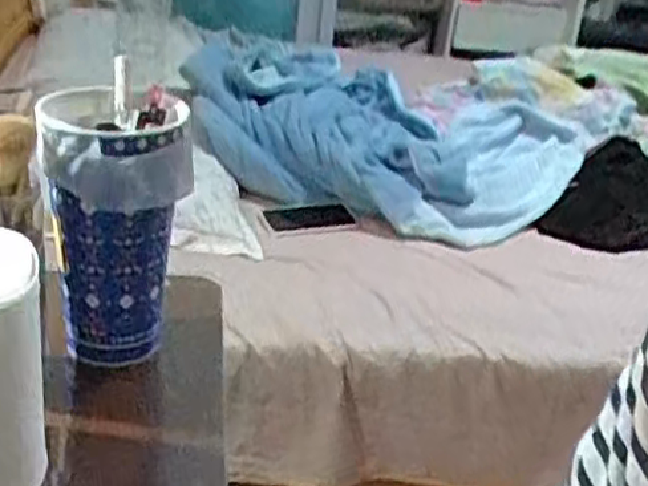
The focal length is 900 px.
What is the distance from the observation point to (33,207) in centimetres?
50.6

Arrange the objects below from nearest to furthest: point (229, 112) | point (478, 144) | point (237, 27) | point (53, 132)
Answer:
point (53, 132)
point (229, 112)
point (478, 144)
point (237, 27)

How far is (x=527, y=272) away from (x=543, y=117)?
2.067 feet

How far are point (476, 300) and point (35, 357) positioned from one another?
1.000 meters

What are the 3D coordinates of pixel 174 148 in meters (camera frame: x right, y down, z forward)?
(-0.089, -0.056, 0.535)

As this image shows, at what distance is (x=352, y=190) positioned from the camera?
1.603m

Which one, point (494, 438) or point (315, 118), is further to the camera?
point (315, 118)

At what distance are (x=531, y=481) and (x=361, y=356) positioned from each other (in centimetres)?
38.7

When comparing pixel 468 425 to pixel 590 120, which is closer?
pixel 468 425

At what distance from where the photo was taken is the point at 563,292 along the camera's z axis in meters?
1.394

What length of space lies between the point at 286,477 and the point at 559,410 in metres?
0.415

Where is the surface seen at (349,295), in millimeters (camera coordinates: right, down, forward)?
(39, 79, 1361)

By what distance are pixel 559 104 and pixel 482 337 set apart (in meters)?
0.938

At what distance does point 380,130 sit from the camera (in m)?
1.702

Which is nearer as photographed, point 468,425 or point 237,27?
point 468,425

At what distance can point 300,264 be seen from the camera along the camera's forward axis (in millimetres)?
1442

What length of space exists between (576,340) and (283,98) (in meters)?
0.695

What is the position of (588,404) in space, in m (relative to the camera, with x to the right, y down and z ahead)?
(0.395, 0.241, 1.356)

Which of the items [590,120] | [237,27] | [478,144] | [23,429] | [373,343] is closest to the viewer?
[23,429]

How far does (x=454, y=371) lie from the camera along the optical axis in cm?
123.1

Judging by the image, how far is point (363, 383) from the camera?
3.831 ft

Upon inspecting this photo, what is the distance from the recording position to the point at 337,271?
1440 millimetres

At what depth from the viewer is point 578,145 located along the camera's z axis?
189.8 centimetres
